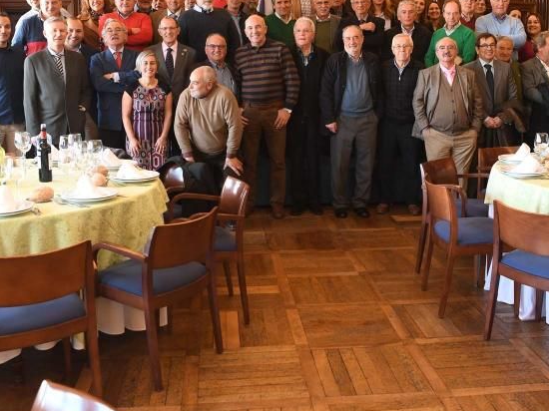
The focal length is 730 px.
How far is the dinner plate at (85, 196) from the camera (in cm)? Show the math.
Edges: (59, 199), (118, 193)
Real size ≈ 28.9 cm
Apparent size = √((118 − 59)² + (199 − 193)²) = 59 px
Depth = focal length × real size ÷ apparent size = 730 × 28.9 ÷ 59 = 357.6 cm
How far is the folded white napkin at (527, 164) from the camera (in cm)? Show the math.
Edges: (510, 169), (543, 169)
Real size ≈ 19.7 cm
Apparent size = 543 − 510 = 33 px
Depth = focal length × real size ÷ apparent size = 730 × 19.7 ÷ 33 = 435.8 cm
